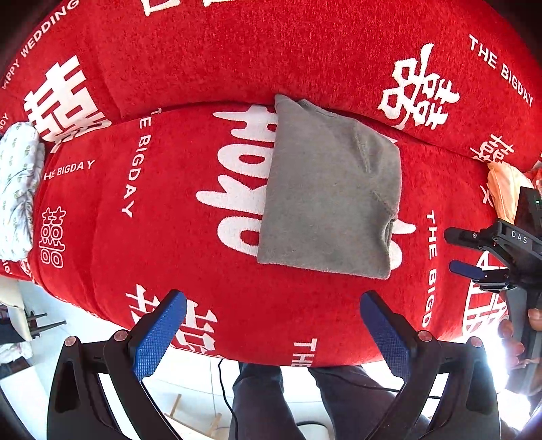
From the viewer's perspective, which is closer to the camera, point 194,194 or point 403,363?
point 403,363

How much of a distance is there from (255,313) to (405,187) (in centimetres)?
43.5

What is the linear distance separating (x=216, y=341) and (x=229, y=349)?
0.110 ft

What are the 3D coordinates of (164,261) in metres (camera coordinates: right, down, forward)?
(-0.227, 0.068, 0.396)

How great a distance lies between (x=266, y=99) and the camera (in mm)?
410

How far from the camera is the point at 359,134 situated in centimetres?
37.1

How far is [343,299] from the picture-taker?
377 mm

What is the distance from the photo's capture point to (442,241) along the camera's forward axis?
0.410 m

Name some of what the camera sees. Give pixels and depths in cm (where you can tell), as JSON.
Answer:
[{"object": "orange cloth", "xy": [504, 189]}, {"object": "red sofa cover", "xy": [162, 210], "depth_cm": 40.9}, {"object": "small grey fleece garment", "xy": [325, 193], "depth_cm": 34.8}, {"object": "white leaf-patterned cloth", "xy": [17, 189]}]

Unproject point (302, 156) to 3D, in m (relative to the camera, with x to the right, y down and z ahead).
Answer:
(0.055, -0.135, 0.363)

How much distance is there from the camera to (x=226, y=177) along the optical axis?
1.354 feet

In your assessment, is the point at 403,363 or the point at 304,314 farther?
the point at 304,314

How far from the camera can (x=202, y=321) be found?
38.9cm

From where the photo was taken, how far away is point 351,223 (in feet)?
1.124

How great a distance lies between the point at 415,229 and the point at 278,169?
0.337 m

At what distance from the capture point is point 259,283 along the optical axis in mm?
384

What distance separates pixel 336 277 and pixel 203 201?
304 millimetres

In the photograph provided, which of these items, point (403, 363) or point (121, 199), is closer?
point (403, 363)
